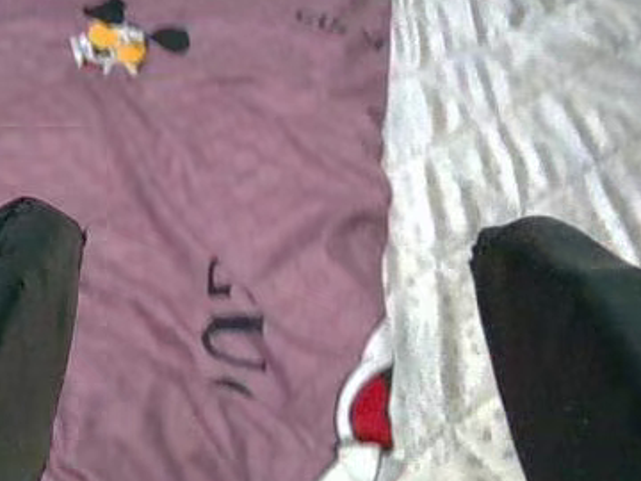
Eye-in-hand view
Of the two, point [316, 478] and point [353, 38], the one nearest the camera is point [316, 478].
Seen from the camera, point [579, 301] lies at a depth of 79 millimetres.
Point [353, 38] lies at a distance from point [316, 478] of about 471 millimetres.
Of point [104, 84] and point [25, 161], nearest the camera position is point [25, 161].
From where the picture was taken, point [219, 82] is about 636 millimetres away.
